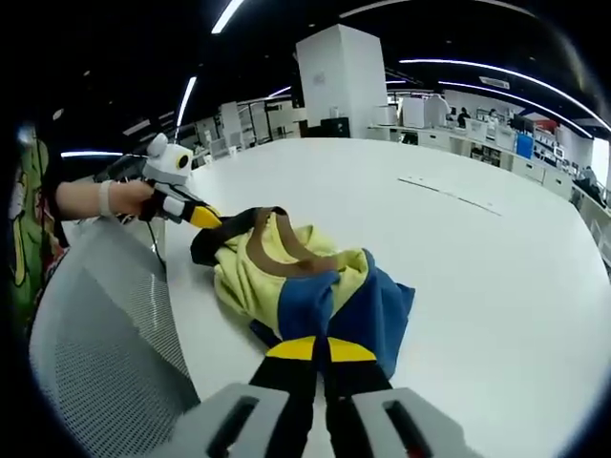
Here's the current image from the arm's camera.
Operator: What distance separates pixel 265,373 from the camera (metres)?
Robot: 0.068 metres.
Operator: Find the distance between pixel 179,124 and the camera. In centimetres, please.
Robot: 413.3 centimetres.
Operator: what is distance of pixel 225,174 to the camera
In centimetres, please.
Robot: 83.3 centimetres.
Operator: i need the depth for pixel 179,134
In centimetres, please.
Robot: 426.5 centimetres.
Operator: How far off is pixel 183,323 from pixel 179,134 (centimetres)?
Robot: 651.6 centimetres.
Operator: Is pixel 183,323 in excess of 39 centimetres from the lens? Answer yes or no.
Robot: No.
